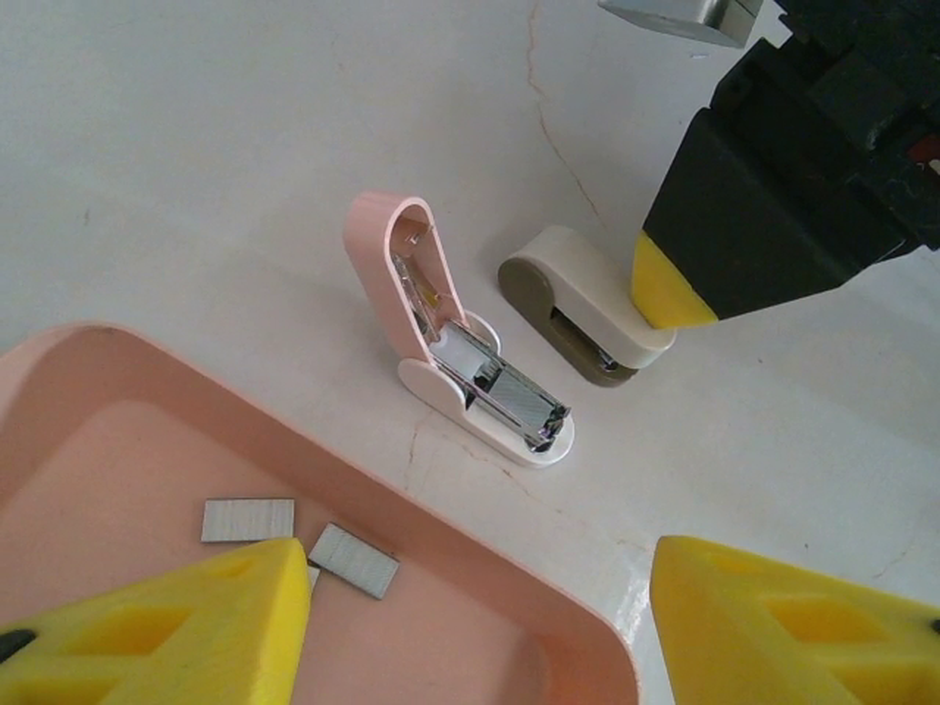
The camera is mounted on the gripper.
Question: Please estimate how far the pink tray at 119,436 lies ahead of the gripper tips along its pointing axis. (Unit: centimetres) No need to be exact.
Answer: Roughly 8 centimetres.

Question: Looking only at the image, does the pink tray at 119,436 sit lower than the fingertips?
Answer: No.

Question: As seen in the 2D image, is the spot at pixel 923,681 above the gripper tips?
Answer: No.

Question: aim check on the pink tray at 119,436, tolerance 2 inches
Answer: no

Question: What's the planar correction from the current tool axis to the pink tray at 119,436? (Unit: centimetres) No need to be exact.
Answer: Left by 11 centimetres and down by 3 centimetres.

